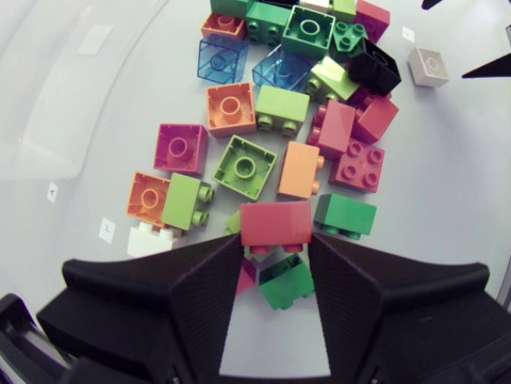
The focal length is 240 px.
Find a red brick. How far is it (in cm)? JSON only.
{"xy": [276, 222], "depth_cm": 10.2}
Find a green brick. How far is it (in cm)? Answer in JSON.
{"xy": [285, 280], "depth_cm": 13.3}
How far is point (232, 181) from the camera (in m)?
0.16
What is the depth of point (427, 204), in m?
0.17
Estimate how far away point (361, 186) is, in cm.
15.5
